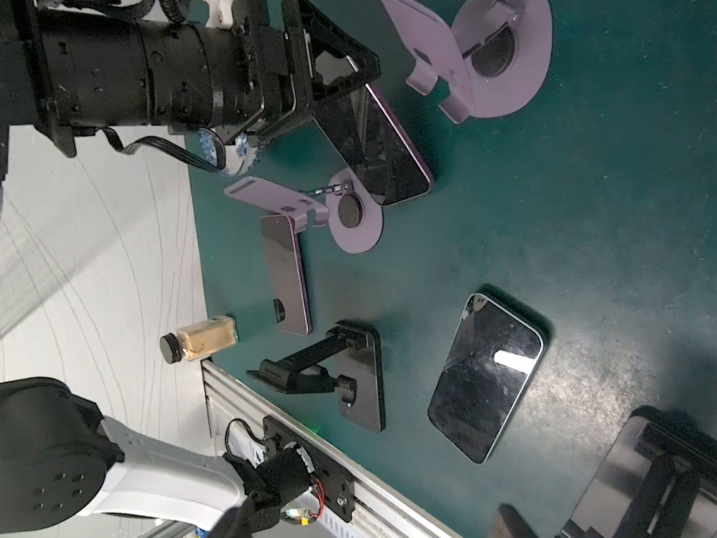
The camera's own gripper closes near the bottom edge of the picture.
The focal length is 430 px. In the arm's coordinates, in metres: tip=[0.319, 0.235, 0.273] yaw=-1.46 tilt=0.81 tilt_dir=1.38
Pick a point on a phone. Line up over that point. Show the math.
Phone: pixel (497, 346)
Spot straight below the gripper: (659, 300)
Error right in the image ≈ -0.104 m
Error up in the image ≈ -0.056 m
Image right, in the arm's axes = (cos(yaw), sin(yaw)) = (cos(-1.46), sin(-1.46)) = (0.111, -0.994)
Image up, in the arm's axes = (-sin(yaw), cos(yaw)) = (0.994, 0.111)
Move = error right × image right + error up × image up = -0.104 × (0.111, -0.994) + (-0.056) × (0.994, 0.111) = (-0.067, 0.097) m
New position = tip + move = (0.319, 0.235) + (-0.067, 0.097) = (0.252, 0.332) m
Length of the move = √((-0.067)² + 0.097²) = 0.118 m
Lined up already (within 0.02 m)? 0.118 ≥ 0.02, so no
